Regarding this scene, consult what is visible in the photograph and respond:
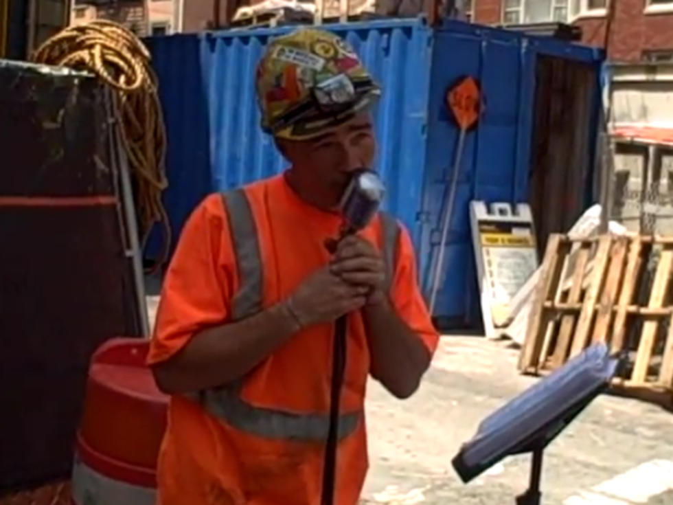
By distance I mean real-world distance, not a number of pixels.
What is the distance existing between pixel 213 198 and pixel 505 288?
825cm

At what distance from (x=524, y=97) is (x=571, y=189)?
1.40 meters

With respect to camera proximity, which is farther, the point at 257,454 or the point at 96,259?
the point at 96,259

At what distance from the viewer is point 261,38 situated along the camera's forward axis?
36.9 ft

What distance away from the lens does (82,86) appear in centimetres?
420

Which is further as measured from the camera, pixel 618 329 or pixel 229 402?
pixel 618 329

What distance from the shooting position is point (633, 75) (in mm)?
11055

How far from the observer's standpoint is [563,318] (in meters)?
8.54

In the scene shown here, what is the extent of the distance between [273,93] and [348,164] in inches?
6.6

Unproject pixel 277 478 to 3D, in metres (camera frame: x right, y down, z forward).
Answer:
(-0.10, 0.38, 2.07)

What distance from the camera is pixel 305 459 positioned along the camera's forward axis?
2.08m

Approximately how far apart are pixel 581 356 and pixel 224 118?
404 inches

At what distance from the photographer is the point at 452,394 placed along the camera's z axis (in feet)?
25.3

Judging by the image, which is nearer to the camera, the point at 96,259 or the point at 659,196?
the point at 96,259

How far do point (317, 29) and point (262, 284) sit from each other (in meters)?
0.46

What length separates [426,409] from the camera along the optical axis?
23.7 feet

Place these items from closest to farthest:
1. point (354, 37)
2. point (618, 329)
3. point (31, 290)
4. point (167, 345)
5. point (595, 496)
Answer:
point (167, 345) < point (31, 290) < point (595, 496) < point (618, 329) < point (354, 37)

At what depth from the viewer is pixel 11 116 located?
13.1 ft

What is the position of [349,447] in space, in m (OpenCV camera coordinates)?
(0.02, 0.35, 2.17)

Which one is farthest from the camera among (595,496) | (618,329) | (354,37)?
(354,37)

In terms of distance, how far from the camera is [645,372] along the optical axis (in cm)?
774

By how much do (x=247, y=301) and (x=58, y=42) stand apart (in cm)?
344

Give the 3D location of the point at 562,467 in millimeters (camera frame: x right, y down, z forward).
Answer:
(1115, 1062, 6031)
